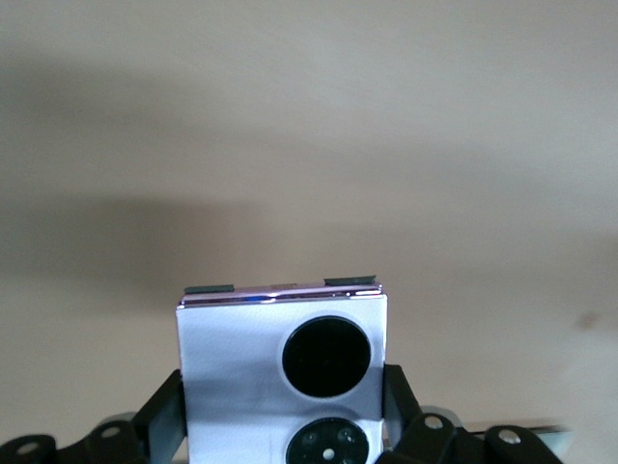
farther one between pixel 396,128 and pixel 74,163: pixel 396,128
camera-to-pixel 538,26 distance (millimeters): 288
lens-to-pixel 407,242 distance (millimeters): 333
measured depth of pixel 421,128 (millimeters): 294
